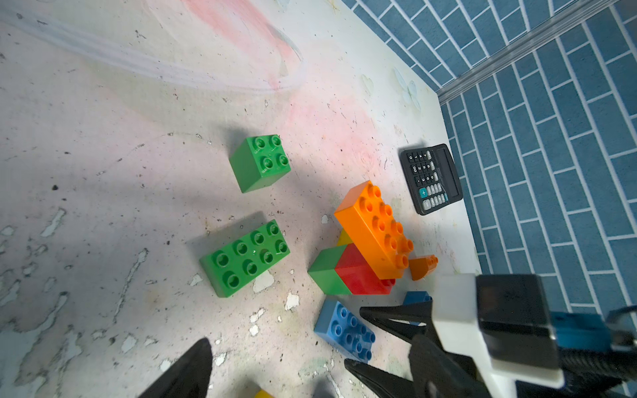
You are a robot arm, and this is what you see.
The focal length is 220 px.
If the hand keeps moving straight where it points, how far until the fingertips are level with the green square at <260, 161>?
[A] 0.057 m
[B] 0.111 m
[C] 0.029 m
[B]
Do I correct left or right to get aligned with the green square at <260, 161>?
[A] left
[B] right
[A]
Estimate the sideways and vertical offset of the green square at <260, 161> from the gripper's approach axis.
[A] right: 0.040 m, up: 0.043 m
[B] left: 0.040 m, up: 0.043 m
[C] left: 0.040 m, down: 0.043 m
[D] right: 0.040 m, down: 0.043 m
[B]
